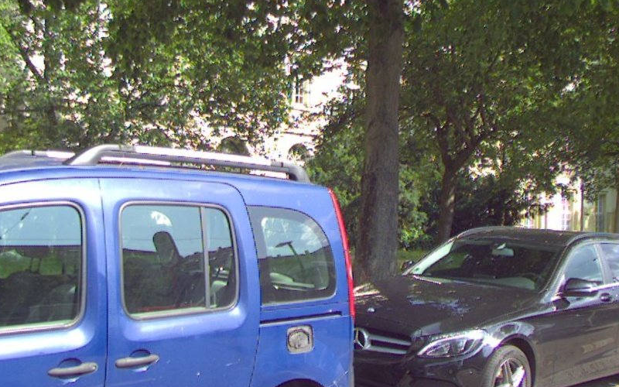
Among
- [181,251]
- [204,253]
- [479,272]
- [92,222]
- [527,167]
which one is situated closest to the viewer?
[92,222]

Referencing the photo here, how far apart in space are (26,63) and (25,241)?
2094cm

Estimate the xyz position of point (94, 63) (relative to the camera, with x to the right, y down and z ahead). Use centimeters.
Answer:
(-593, -343, 2074)

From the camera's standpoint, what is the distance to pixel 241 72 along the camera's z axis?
1785 centimetres

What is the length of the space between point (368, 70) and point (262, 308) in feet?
26.4

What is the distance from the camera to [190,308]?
3.66 meters

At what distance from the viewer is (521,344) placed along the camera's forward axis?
6.02 meters

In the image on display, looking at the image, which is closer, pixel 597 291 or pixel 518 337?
pixel 518 337

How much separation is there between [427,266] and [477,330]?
1891 mm

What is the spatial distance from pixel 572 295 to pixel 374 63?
5.63m

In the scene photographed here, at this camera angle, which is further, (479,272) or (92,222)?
(479,272)

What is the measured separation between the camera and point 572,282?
6.70 meters

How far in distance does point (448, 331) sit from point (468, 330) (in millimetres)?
144

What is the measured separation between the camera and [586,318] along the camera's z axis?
6806 mm

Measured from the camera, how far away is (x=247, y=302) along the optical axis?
12.8 feet

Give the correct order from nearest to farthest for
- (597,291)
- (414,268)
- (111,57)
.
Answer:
(597,291) → (414,268) → (111,57)

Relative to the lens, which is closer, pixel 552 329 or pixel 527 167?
pixel 552 329

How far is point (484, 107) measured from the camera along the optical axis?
1988 cm

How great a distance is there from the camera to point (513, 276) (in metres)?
8.26

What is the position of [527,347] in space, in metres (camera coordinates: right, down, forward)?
(1.71, 1.18, 6.31)

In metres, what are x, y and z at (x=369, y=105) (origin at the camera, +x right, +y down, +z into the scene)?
(0.84, -1.23, 11.54)

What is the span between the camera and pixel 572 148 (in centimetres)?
2865

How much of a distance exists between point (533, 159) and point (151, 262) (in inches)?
1035
